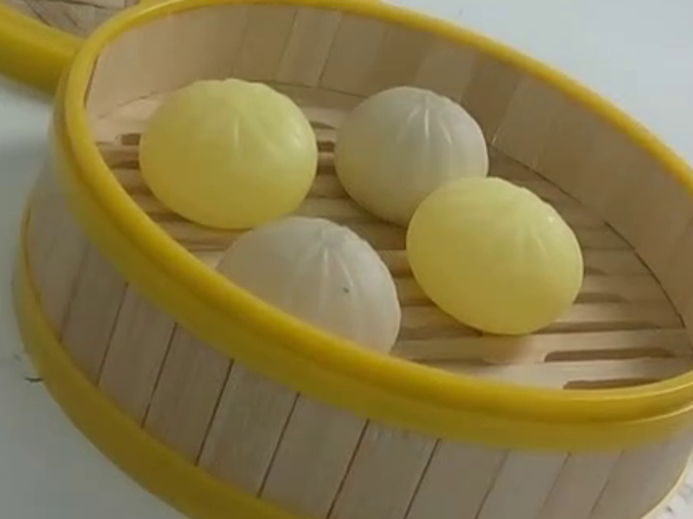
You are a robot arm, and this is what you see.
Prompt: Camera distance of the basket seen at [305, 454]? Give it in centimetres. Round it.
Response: The depth is 36 centimetres.

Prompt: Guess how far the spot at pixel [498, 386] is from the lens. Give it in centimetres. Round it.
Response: About 36 centimetres from the camera.

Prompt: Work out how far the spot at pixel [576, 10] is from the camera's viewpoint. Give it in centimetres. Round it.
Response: About 79 centimetres from the camera.

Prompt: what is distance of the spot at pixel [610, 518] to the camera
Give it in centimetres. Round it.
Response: 40 centimetres, roughly.

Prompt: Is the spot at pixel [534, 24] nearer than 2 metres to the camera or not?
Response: Yes.

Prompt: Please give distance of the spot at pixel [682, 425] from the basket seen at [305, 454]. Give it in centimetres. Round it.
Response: About 11 centimetres apart.

